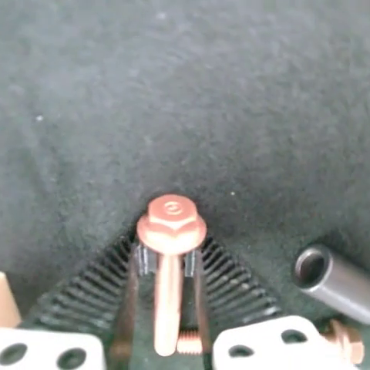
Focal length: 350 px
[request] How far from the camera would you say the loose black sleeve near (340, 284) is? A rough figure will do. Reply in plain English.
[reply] Roughly 0.14 m.
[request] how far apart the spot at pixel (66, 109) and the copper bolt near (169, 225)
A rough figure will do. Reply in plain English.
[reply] It's about 0.05 m.
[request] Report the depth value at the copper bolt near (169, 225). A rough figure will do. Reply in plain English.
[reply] Roughly 0.11 m from the viewpoint.
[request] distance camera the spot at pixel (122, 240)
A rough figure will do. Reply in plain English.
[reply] Around 0.12 m.
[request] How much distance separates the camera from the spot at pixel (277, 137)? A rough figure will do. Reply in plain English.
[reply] 0.13 m or so.
